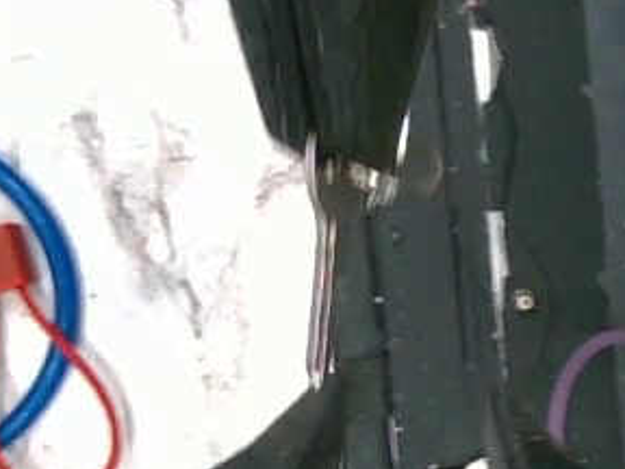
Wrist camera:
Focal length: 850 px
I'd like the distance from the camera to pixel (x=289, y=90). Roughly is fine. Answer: ~0.10 m
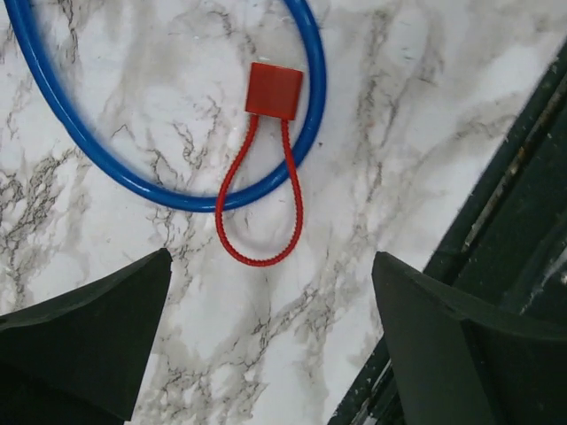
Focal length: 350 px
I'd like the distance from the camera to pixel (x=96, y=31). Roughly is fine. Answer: ~0.23 m
